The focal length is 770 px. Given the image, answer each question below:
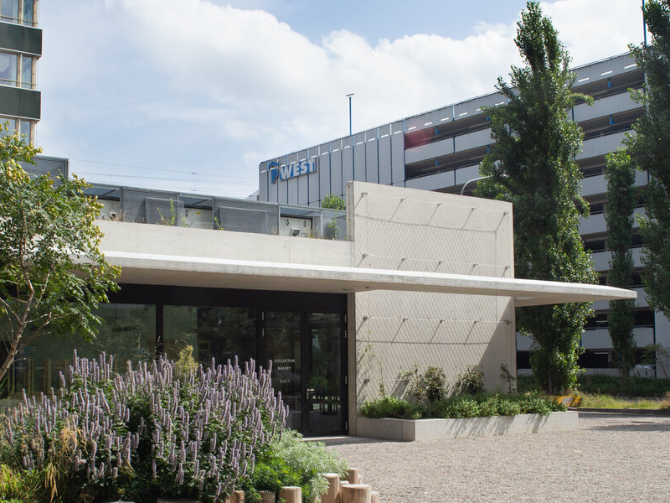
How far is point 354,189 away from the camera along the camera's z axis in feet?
52.7

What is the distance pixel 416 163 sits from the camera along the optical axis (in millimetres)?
51563

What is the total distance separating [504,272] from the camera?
1879cm

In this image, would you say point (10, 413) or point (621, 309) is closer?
point (10, 413)

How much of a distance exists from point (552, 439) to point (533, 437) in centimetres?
66

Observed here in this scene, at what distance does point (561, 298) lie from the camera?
17659 mm

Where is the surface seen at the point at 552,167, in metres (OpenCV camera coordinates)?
(6.66, -2.58, 23.61)

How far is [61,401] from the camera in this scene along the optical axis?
658 centimetres

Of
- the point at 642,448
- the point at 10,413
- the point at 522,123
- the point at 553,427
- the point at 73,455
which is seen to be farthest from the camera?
the point at 522,123

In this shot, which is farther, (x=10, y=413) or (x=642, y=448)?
(x=642, y=448)

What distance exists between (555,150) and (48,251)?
19.2 metres

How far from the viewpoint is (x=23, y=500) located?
5.66 m

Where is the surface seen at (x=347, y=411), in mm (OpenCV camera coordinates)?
(247, 3256, 15641)

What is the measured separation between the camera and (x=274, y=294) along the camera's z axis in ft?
49.3

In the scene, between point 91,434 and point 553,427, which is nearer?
point 91,434

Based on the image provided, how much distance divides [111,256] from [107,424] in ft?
15.3

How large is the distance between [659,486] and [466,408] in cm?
632

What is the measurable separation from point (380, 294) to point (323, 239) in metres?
1.81

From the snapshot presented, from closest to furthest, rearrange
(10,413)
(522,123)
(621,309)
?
(10,413) → (522,123) → (621,309)

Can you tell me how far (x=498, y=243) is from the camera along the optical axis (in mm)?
18947

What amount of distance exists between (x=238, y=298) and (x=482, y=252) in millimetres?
6769

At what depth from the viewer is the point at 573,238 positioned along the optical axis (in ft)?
76.5

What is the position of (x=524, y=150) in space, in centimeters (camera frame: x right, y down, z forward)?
(597, -318, 2424)
